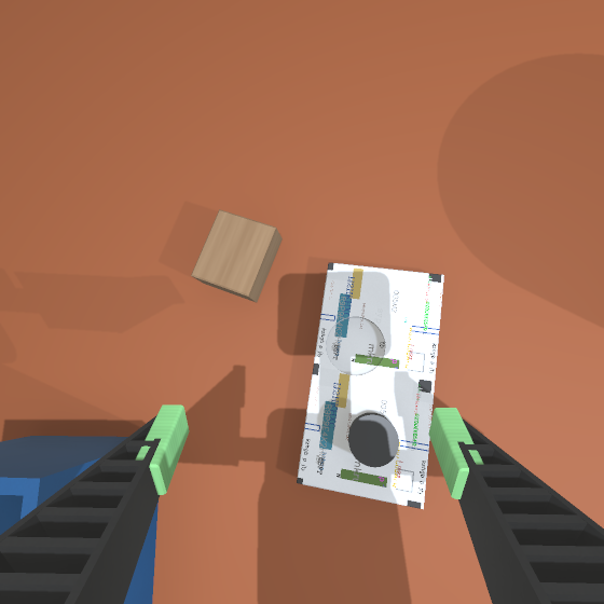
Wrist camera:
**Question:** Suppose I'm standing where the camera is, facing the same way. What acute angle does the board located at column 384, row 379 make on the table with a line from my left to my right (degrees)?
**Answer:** 81°.

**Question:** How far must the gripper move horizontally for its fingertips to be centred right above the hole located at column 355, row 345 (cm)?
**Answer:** 3.3 cm.

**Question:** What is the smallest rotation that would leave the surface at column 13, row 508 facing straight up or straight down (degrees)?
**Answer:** 90°.

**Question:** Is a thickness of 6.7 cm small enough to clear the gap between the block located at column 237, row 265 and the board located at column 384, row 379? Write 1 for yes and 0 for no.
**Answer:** 0

